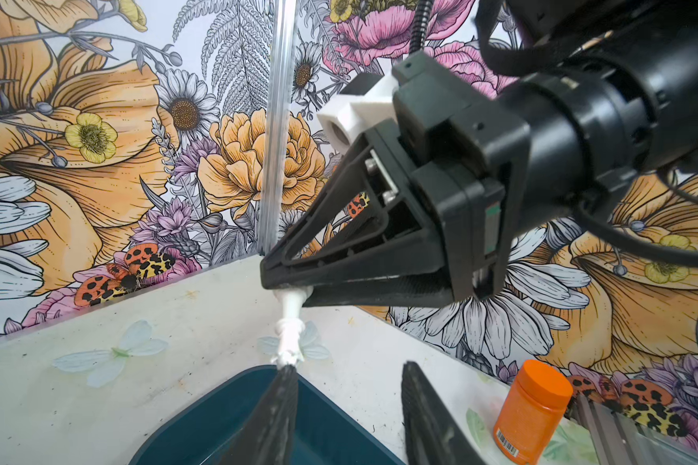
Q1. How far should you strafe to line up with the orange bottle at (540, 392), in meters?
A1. That's 0.216 m right.

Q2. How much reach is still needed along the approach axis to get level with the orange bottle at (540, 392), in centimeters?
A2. Approximately 12.7 cm.

